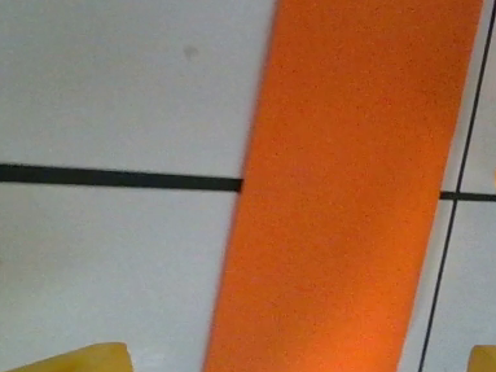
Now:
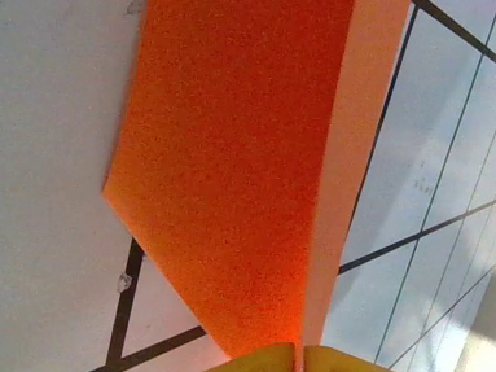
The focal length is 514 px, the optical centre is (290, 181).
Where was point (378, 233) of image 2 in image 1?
out of view
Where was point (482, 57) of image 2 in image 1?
out of view
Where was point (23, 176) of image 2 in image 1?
[254, 14]
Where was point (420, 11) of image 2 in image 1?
out of view
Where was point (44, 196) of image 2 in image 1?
[263, 31]
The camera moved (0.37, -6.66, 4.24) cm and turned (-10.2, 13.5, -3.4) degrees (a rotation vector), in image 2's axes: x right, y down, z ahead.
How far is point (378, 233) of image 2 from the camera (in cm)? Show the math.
Same point in image 1: out of view, so can't triangulate
Estimated depth: about 21.8 cm
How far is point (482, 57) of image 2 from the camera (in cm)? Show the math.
Same point in image 1: out of view, so can't triangulate
Estimated depth: about 25.6 cm
